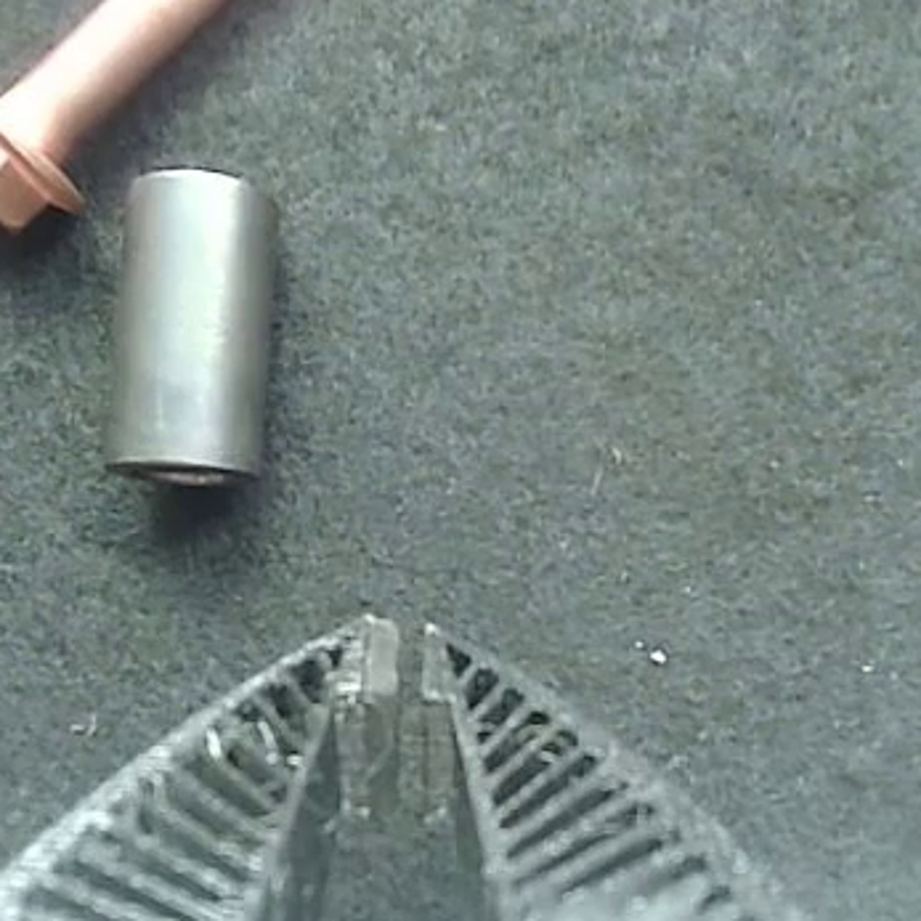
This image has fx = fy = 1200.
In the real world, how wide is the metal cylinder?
0.7 in.
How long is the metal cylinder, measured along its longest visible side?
1.5 in.
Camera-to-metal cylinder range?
5.6 in.
